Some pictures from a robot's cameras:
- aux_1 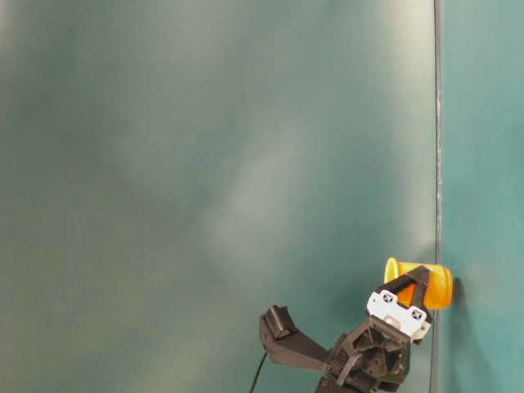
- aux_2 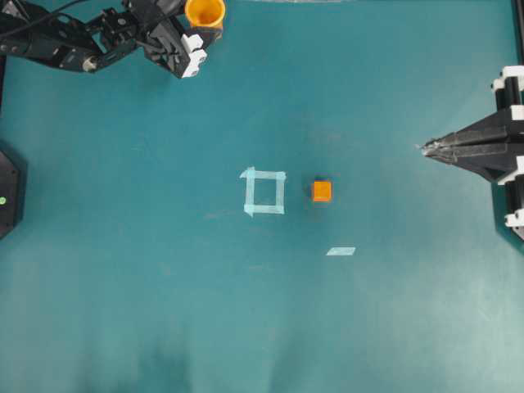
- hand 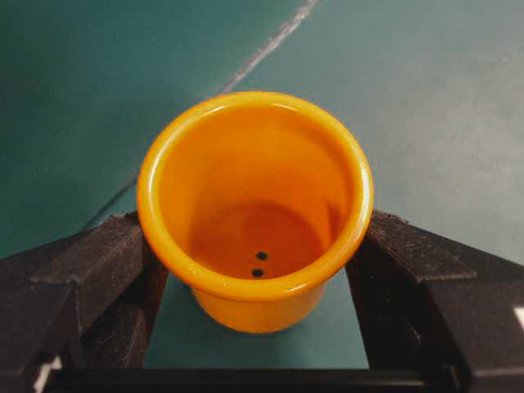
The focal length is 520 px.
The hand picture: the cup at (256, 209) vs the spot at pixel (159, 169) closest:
The spot at pixel (159, 169)
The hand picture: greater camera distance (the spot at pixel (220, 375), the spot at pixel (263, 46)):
The spot at pixel (263, 46)
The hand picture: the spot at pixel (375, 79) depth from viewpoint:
21.1 cm
